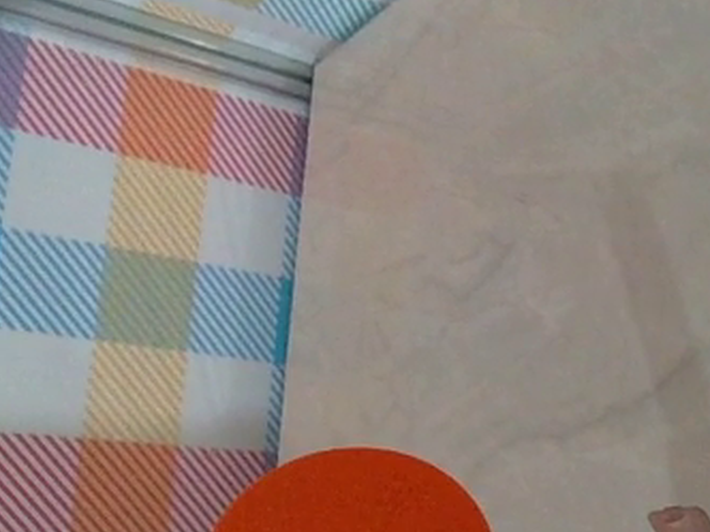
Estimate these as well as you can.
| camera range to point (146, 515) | 76 centimeters. |
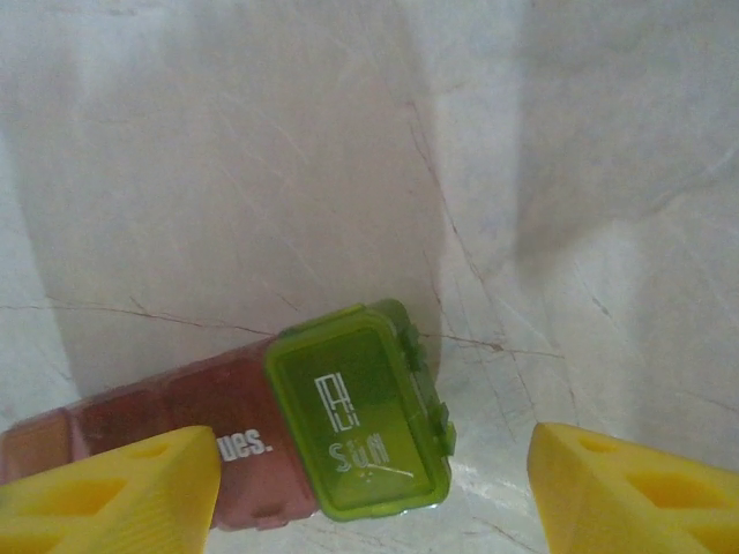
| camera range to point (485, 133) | 10 centimeters. |
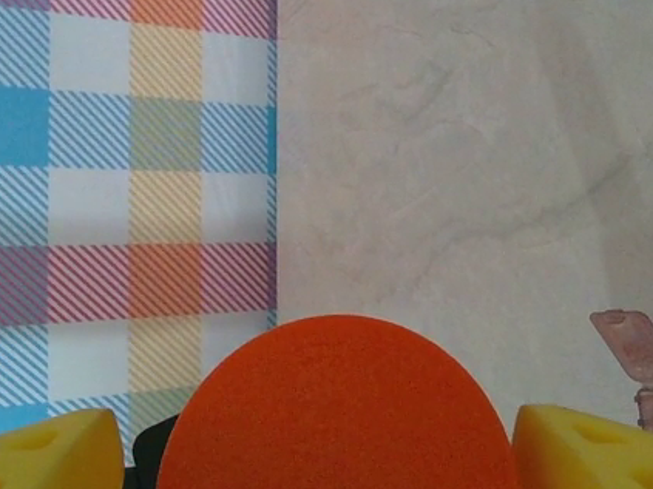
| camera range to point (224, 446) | 8 centimeters. |
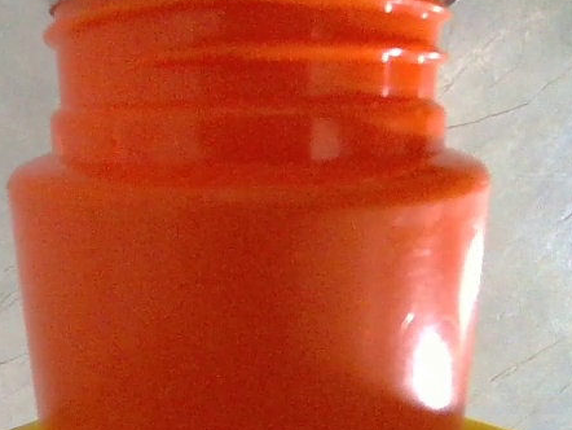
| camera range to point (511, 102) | 15 centimeters. |
